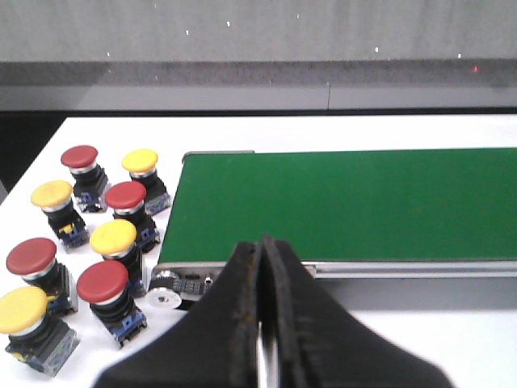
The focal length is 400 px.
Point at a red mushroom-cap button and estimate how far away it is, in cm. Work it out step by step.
Pixel: (126, 194)
Opposite edges: (105, 196), (146, 193)
Apparent size = √((146 - 105)² + (196 - 193)²) = 41 px
True size ≈ 3.8 cm
Distance from the camera = focal length · true size / apparent size = 400 · 3.8 / 41 = 37.1 cm
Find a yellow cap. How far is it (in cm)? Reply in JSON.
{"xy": [22, 306], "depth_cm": 29.1}
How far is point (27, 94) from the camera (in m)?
0.62
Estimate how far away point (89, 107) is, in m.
0.64
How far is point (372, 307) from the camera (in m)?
0.36
